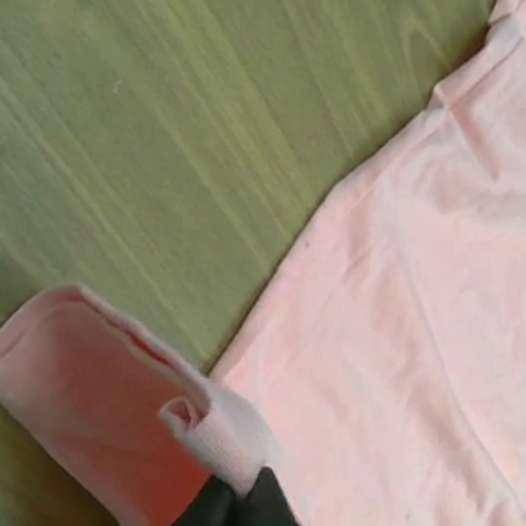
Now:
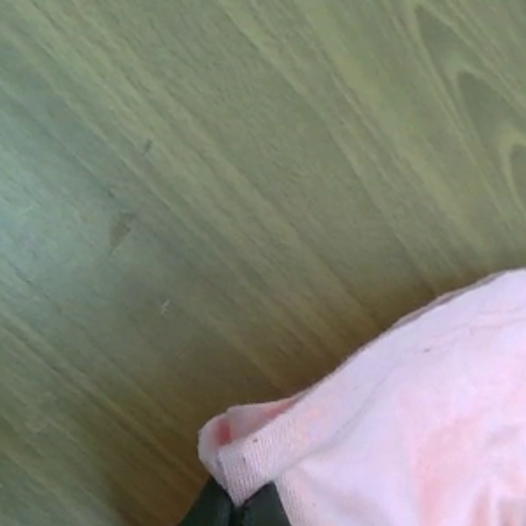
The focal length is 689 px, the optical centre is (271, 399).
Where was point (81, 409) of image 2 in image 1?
[33, 162]
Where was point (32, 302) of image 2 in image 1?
out of view
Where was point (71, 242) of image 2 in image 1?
[38, 0]
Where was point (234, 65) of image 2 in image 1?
out of view
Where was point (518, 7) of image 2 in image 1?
out of view
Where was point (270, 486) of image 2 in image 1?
on the gripper
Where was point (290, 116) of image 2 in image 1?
out of view
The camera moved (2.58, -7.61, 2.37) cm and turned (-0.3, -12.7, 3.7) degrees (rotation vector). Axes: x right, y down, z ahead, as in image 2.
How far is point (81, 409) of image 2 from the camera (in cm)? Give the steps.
In image 1: (33, 162)
Lens distortion: small
Without the rotation = (33, 162) rotated by (0.3, 12.7, -3.7) degrees = (180, 180)
Parallax in y = 180 − 409 = -229 px
Pixels from centre = 180 − 399 = -219 px
Depth = (focal length × move down − pixels from centre × move ahead) ÷ parallax = (689 × (-7.61) − (-219) × 2.37) ÷ (-229) = (-5243.29 − (-519.03)) ÷ (-229) = -4724.26 ÷ (-229) = 20.6 cm
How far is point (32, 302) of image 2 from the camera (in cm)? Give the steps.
In image 1: out of view, so can't triangulate
Estimated depth ≈ 19.5 cm
